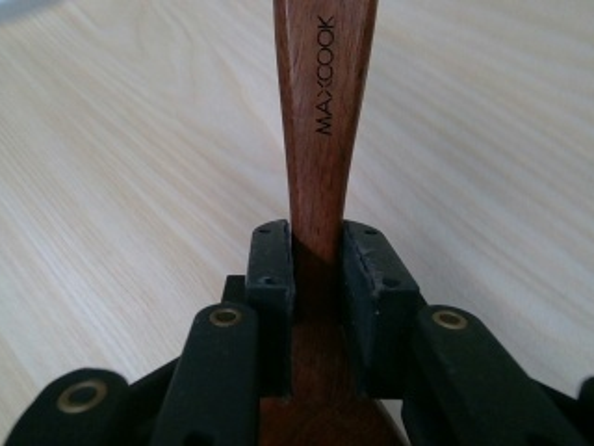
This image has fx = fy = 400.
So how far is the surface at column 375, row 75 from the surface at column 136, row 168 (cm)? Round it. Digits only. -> 12
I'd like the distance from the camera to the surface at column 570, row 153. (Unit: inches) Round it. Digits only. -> 7
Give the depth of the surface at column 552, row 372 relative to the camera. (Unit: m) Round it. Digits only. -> 0.15
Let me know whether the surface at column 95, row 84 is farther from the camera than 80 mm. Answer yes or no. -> yes
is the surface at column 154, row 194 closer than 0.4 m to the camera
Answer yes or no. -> yes
